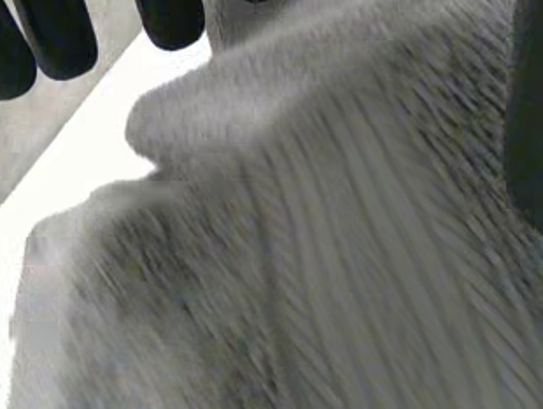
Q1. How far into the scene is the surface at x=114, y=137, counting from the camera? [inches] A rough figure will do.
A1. 20 in.

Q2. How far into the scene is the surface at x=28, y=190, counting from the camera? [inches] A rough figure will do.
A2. 23 in.

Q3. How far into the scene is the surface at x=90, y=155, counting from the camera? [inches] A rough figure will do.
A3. 21 in.

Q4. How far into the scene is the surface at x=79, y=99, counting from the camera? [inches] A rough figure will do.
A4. 25 in.

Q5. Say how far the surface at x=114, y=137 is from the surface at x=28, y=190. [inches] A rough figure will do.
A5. 5 in.

